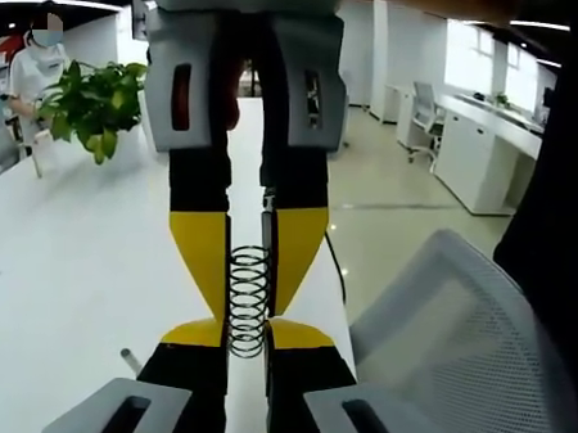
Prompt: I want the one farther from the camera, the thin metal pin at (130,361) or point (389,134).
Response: point (389,134)

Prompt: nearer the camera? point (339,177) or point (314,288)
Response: point (314,288)

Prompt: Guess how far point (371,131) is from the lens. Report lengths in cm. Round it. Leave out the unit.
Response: 392

